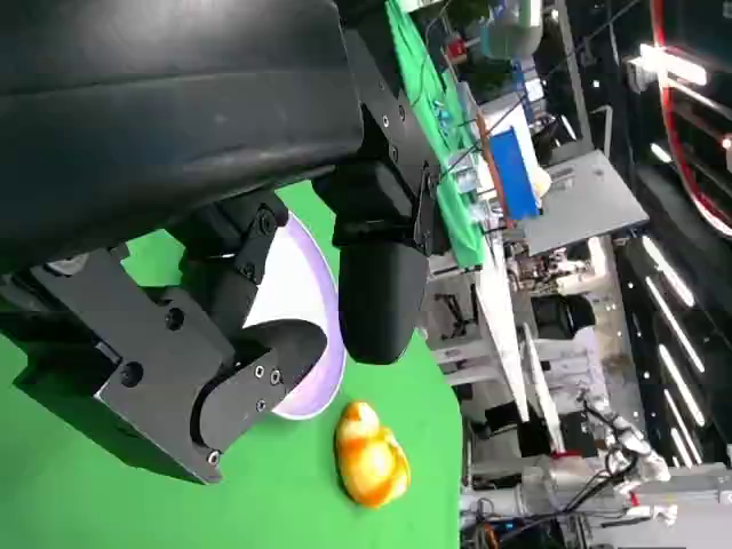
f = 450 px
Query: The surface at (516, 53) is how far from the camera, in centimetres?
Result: approximately 155.9 centimetres
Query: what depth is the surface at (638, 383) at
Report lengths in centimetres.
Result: approximately 458.6 centimetres
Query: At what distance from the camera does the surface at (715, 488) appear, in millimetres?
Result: approximately 2084 millimetres
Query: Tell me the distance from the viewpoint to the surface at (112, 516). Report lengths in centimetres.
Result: approximately 22.6 centimetres
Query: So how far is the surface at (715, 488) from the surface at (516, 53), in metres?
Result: approximately 2.160 metres
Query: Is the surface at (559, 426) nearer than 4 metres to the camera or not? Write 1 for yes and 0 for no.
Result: 1
